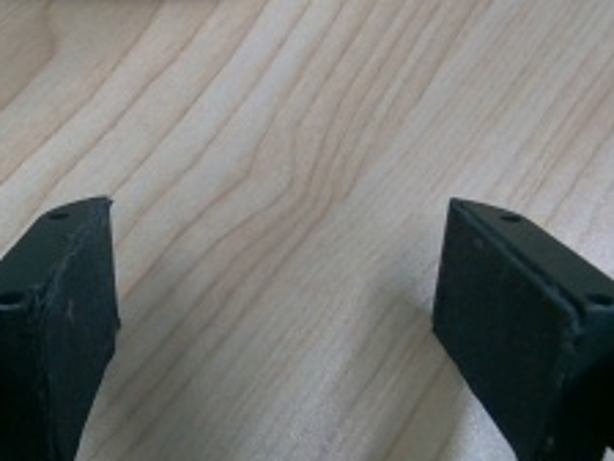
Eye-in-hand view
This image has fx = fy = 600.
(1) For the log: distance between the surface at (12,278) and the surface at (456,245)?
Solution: 2.4 inches or so.
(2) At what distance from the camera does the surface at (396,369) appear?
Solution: Its depth is about 4.2 inches.
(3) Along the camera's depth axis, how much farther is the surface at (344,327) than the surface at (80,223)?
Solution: Roughly 1.1 inches farther from the camera.
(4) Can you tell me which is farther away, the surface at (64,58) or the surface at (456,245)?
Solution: the surface at (64,58)
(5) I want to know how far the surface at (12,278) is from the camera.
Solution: Its depth is about 2.7 inches.
